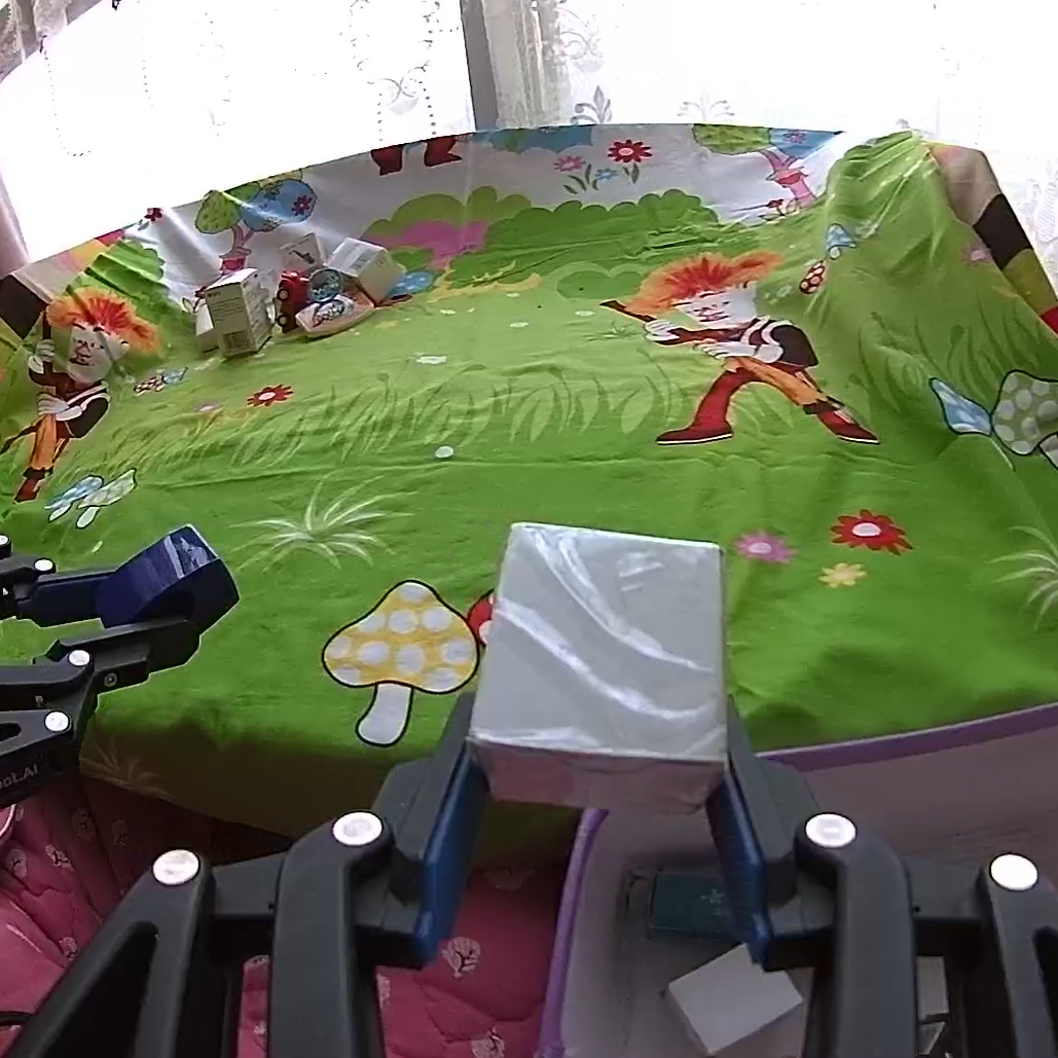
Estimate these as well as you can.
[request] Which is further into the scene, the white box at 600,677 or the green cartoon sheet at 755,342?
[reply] The green cartoon sheet
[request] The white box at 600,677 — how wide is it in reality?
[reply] 37 millimetres
